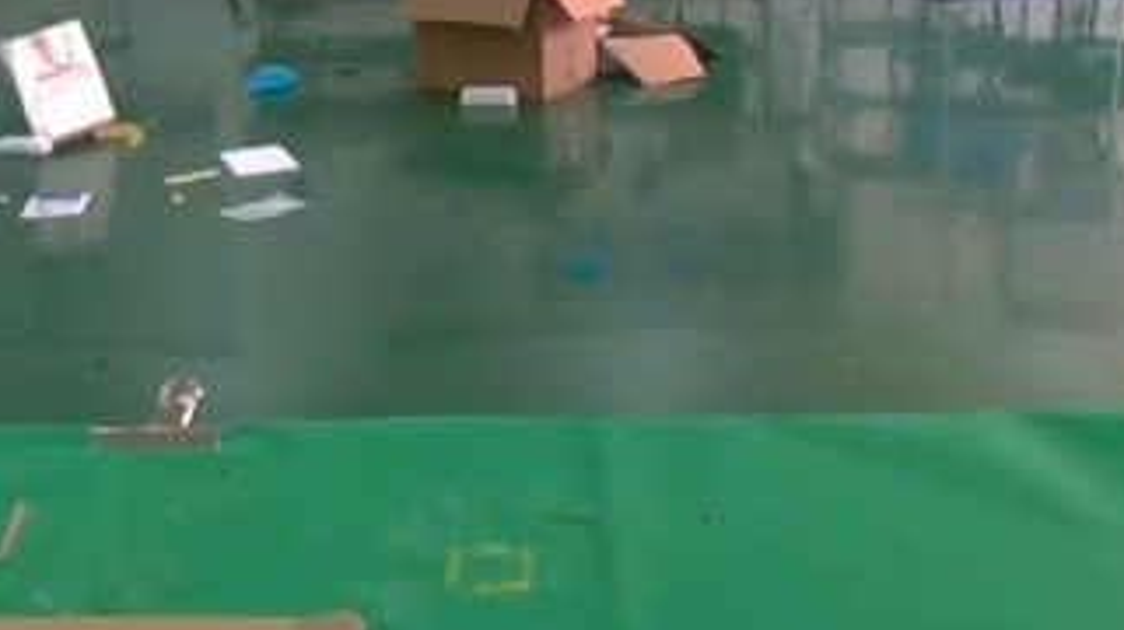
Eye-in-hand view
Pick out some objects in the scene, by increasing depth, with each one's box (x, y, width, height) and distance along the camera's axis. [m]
- metal binder clip: [95, 378, 126, 70]; 0.798 m
- white paper bag: [0, 21, 116, 119]; 4.031 m

